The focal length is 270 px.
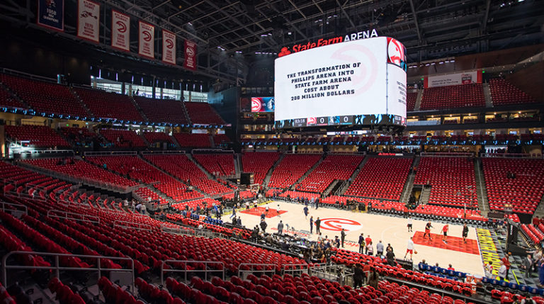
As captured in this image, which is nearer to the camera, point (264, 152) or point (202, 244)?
point (202, 244)

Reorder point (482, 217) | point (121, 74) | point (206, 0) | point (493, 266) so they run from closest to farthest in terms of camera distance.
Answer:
point (493, 266) < point (482, 217) < point (206, 0) < point (121, 74)

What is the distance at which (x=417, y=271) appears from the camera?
13.5 metres

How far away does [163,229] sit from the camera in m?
15.6

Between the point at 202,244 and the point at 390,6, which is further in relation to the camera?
the point at 390,6

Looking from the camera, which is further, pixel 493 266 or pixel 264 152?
pixel 264 152

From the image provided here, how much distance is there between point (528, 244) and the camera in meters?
16.7

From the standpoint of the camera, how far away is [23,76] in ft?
107

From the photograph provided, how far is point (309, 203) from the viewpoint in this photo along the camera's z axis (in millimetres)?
31719

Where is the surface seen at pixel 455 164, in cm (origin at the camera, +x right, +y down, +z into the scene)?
(2139, 140, 3173)

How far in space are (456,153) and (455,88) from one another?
11121mm

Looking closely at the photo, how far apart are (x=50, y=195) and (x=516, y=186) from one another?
3705 centimetres

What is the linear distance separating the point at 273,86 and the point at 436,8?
1028 inches

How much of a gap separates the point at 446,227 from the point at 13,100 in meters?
40.3

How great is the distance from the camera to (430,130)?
37.6 metres

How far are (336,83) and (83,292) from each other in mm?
15877

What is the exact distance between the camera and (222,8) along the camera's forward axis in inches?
1131

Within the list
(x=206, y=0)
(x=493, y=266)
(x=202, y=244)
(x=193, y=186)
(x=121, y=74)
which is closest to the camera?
(x=202, y=244)

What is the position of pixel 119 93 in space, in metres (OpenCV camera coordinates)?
(-24.06, -9.16, 43.00)

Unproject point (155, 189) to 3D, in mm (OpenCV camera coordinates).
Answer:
(-12255, 3948, 28688)

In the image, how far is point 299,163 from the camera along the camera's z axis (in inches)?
1668

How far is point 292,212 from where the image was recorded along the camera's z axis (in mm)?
27875

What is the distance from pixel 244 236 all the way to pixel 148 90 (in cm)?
4089
